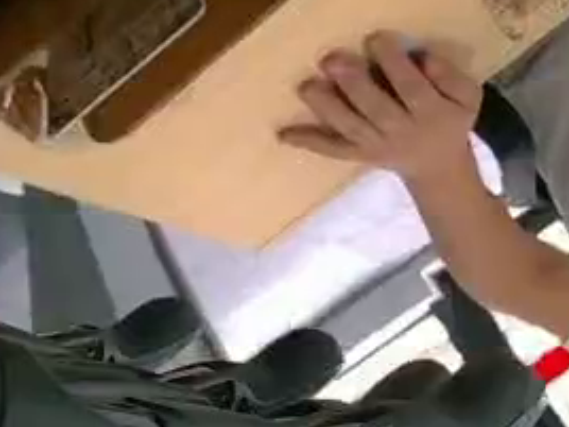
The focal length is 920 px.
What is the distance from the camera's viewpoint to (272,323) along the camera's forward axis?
3.53 meters

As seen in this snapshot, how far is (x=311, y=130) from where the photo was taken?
2.163ft

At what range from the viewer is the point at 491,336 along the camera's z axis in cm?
383.1

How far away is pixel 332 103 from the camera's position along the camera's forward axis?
63.2cm
